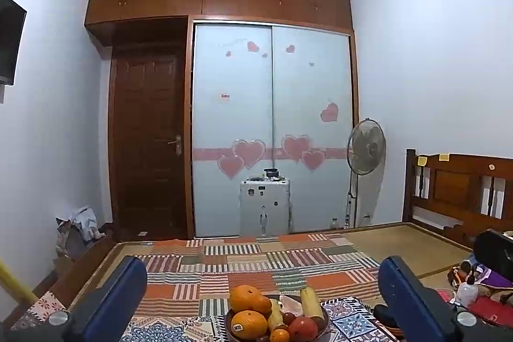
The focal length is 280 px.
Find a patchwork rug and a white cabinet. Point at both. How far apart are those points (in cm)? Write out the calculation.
Patchwork rug: pixel (263, 263), depth: about 124.7 cm
White cabinet: pixel (265, 206), depth: about 206.4 cm
Offset in the image plane: about 18.4 cm
Depth offset = 206.4 - 124.7 = 81.7 cm
Distance = sqrt(offset in the image plane^2 + depth offset^2) = sqrt(18.4^2 + 81.7^2) = 83.7 cm
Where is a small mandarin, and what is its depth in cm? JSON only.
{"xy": [279, 337], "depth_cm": 40.8}
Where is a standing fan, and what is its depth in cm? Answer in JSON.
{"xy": [367, 153], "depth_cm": 202.1}
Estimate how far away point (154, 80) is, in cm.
272.1
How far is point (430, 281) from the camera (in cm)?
95.4
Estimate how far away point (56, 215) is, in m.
1.662
